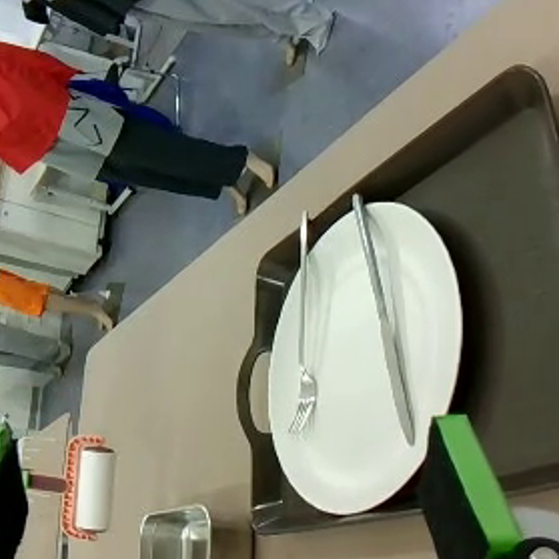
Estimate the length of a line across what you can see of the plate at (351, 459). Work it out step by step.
True size ≈ 25.5 cm
Edges: (326, 511), (403, 204)
Apparent size = √((403 − 326)² + (511 − 204)²) = 317 px
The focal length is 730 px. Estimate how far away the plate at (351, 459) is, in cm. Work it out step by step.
Depth = focal length × true size ÷ apparent size = 730 × 25.5 ÷ 317 = 58.7 cm
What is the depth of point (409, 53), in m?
2.078
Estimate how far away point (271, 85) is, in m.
2.910
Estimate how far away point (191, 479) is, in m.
0.850
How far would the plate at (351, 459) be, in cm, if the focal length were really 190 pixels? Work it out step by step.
Depth = focal length × true size ÷ apparent size = 190 × 25.5 ÷ 317 = 15.3 cm
